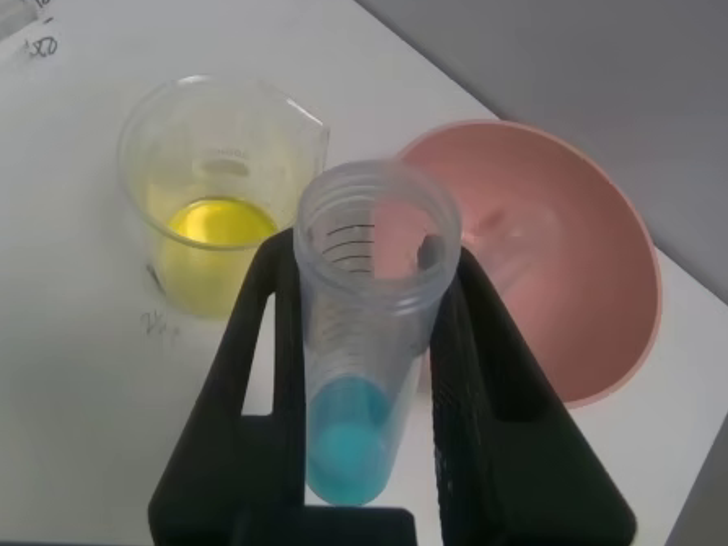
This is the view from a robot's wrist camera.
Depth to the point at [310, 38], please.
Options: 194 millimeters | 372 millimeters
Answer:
372 millimeters
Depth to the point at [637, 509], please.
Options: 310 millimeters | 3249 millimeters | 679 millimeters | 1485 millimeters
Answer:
310 millimeters
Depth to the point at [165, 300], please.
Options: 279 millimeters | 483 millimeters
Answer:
279 millimeters
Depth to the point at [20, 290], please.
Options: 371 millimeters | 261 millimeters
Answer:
261 millimeters
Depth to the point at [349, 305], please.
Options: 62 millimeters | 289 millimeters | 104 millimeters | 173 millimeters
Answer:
104 millimeters
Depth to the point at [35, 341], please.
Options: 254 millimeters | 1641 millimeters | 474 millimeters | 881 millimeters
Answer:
254 millimeters
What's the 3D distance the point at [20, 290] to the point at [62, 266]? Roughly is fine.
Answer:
24 millimeters
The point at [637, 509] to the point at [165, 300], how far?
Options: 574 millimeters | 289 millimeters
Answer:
289 millimeters
